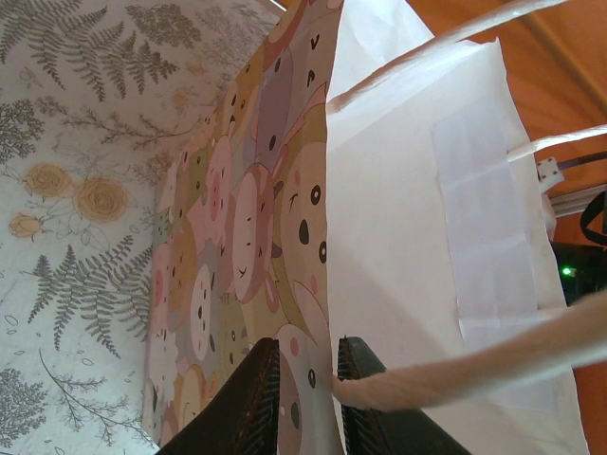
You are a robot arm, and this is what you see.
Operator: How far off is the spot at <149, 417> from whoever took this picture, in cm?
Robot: About 27.4 cm
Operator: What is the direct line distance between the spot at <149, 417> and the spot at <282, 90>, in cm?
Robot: About 26.0 cm
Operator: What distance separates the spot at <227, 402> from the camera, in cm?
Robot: About 6.1 cm
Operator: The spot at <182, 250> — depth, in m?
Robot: About 0.244 m
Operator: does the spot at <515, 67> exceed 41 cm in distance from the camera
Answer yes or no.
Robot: Yes
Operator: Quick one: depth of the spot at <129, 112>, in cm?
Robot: About 34.1 cm
